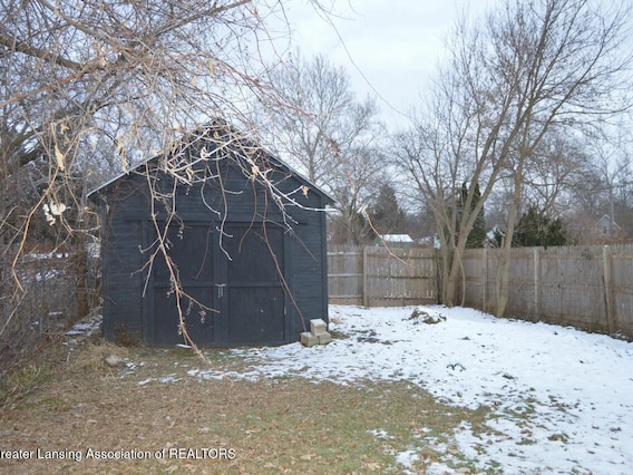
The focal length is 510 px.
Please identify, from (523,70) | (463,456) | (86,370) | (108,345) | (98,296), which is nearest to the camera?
(463,456)

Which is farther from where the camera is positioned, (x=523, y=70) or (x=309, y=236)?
(x=523, y=70)

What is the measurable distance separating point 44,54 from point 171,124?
5.11ft

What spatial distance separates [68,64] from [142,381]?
151 inches

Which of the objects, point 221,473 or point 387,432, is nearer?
point 221,473

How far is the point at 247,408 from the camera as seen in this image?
522 centimetres

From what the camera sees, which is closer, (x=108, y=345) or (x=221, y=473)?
(x=221, y=473)

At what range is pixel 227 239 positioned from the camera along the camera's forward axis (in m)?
8.91

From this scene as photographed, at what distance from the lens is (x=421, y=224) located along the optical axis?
1378 inches

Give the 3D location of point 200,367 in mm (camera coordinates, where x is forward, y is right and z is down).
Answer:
(7185, -1633, 1820)

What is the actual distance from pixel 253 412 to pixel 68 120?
3351 mm

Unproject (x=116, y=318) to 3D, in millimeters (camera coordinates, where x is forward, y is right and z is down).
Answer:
(8471, -3311, 1338)

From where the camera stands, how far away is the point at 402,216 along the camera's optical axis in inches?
1224

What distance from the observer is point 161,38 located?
13.1 ft

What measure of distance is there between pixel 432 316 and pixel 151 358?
17.7 feet

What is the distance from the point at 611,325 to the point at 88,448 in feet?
29.8

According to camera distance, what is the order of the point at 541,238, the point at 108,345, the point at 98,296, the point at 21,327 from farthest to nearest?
the point at 541,238, the point at 98,296, the point at 108,345, the point at 21,327

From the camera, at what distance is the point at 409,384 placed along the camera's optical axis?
6299mm

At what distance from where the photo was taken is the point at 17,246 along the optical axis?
545cm

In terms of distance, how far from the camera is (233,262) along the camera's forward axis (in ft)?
29.3

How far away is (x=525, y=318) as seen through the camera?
12074 mm

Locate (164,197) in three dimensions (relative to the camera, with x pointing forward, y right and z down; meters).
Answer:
(3.33, -0.99, -0.26)

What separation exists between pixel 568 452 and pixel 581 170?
1341cm
